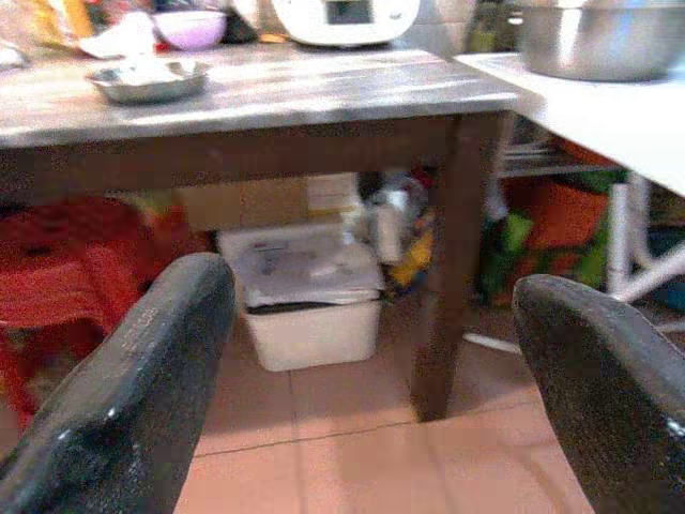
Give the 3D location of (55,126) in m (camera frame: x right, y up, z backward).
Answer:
(-0.310, 0.137, -0.462)

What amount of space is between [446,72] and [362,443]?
0.73 m

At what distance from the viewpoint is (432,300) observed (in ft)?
2.58

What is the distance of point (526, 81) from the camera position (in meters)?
0.64

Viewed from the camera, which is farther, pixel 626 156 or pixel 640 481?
pixel 626 156

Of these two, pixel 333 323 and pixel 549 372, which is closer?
pixel 549 372

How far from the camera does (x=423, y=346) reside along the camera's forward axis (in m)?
0.86

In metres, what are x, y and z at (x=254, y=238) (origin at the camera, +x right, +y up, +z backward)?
(-0.229, 0.043, -1.088)

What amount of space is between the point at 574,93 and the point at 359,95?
0.29 m

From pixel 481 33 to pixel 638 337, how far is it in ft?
3.78

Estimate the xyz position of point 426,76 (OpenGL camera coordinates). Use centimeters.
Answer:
(11.4, 25.4, -61.7)

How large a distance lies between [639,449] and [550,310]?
0.097ft

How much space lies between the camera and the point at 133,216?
2.743 feet

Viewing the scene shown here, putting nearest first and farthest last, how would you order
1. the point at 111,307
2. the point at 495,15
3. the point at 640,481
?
1. the point at 640,481
2. the point at 111,307
3. the point at 495,15

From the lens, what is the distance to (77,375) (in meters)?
0.06

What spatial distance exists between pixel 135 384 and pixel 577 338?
0.235 ft

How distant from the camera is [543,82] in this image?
2.060ft

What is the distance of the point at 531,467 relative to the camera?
869mm

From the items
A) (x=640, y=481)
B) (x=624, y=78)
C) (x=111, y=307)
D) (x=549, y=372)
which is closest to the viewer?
(x=640, y=481)

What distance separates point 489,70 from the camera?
2.320 ft

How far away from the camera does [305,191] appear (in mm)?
1112

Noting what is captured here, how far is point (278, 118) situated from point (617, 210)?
623 millimetres

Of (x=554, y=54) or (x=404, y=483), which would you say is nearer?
(x=554, y=54)
